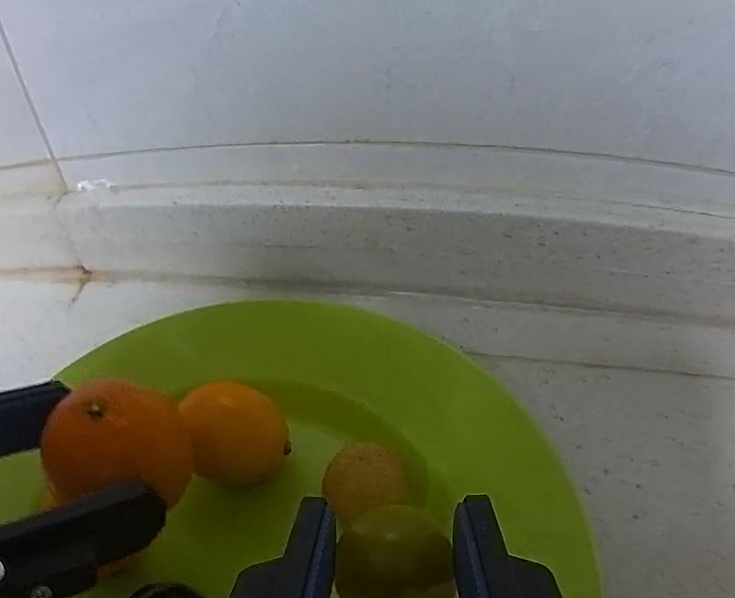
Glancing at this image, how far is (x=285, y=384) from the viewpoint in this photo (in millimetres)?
208

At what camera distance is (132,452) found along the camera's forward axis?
13.5 cm

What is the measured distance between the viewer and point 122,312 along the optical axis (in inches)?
10.60

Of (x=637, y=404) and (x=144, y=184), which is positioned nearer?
(x=637, y=404)

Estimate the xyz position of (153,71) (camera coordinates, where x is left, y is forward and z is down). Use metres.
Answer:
(0.086, 0.218, -0.092)

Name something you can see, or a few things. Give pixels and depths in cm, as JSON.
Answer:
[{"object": "small green-yellow fruit", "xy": [393, 559], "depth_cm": 10.9}, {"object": "large orange", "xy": [113, 443], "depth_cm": 13.3}, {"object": "lime green plate", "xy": [512, 451], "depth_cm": 17.0}]

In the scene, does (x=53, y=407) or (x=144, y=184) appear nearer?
(x=53, y=407)

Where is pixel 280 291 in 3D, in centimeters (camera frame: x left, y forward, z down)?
(3.8, 26.3, -0.4)

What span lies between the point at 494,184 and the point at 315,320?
8.3 centimetres

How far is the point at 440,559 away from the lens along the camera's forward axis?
0.366ft

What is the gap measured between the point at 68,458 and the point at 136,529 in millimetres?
26

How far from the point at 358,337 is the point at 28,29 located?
7.67 inches

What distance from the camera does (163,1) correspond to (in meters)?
0.195

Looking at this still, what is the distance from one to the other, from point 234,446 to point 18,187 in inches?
8.16

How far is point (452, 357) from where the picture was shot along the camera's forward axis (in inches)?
7.70

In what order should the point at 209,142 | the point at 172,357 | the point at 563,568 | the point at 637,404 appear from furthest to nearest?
the point at 209,142 → the point at 172,357 → the point at 637,404 → the point at 563,568

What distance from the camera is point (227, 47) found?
0.672 feet

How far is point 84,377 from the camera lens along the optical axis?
0.213 meters
